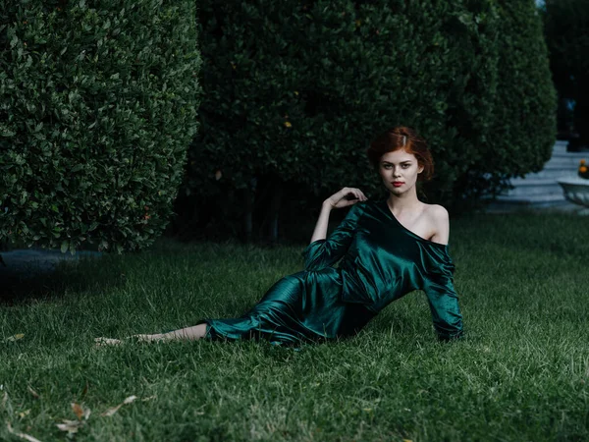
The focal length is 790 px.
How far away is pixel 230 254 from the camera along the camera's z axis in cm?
618

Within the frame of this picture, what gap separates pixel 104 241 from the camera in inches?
174

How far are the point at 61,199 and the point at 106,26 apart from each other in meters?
0.94

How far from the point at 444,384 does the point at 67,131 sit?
7.52 feet

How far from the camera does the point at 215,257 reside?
20.0 feet

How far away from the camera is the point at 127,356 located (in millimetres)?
3328

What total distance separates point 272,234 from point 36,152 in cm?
325

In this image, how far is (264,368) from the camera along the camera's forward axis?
322 cm

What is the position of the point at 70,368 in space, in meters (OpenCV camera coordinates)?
(-0.88, 0.58, 3.10)

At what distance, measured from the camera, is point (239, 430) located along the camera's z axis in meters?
2.53

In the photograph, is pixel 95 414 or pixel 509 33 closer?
pixel 95 414

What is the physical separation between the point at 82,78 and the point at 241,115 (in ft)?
6.82

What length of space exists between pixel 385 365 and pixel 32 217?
2.03m

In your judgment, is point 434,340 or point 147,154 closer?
point 434,340

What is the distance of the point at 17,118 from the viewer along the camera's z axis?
12.8 feet

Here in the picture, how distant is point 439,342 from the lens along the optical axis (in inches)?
143

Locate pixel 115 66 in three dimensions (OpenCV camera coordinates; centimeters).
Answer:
(-96, -83, 421)

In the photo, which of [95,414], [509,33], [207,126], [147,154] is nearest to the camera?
[95,414]

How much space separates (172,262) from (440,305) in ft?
8.82

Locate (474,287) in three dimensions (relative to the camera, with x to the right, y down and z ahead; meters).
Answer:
(1.22, 0.45, 5.31)

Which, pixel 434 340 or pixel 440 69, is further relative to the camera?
pixel 440 69

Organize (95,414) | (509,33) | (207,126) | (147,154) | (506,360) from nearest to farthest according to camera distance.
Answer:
(95,414) < (506,360) < (147,154) < (207,126) < (509,33)

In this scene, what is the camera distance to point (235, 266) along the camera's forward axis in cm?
567
